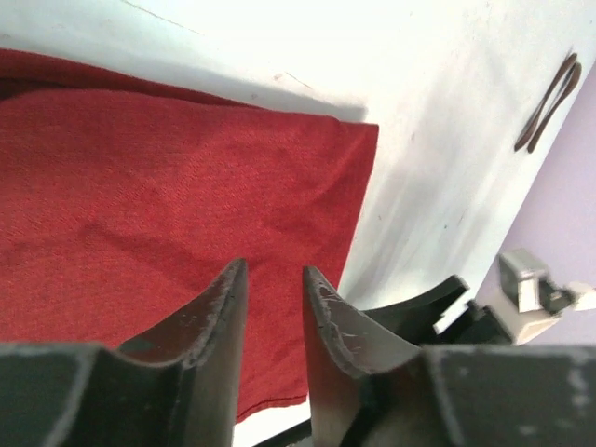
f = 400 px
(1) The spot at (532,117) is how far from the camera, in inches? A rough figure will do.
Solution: About 24 in from the camera.
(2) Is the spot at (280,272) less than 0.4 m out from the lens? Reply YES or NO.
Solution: YES
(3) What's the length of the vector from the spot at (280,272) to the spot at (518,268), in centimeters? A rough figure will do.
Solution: They're about 20 cm apart.
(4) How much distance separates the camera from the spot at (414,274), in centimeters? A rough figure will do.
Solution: Somewhere near 51 cm.
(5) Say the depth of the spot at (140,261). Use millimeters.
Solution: Roughly 192 mm from the viewpoint.
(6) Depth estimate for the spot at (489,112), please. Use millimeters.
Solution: 471 mm from the camera.
